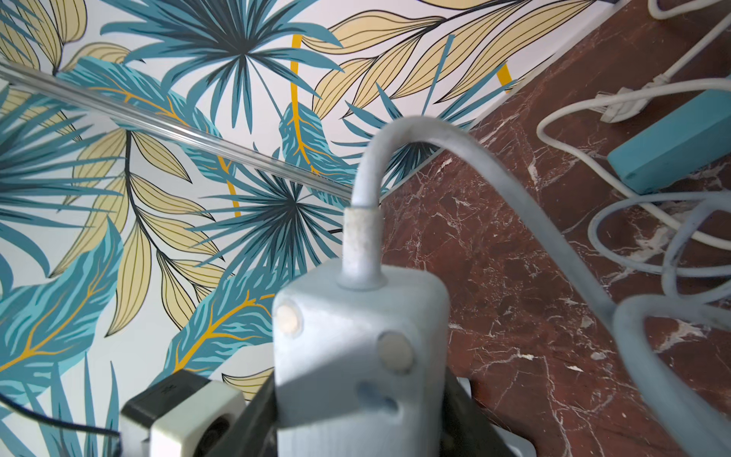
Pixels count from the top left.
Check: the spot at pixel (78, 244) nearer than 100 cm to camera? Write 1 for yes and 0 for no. 1
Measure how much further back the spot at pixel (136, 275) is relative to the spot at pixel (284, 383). The spot at pixel (136, 275) sits 49.4 cm further back.
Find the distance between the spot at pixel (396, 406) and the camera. 6.6 cm, roughly.
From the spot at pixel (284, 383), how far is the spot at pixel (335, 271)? I'd say 3.4 cm.
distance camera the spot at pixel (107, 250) 56.0 cm.
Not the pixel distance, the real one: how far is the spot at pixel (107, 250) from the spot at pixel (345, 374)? About 73.6 cm apart.
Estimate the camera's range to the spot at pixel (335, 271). I'd estimate 8.4 cm.
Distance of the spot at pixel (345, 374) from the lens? Roughly 6.9 cm.
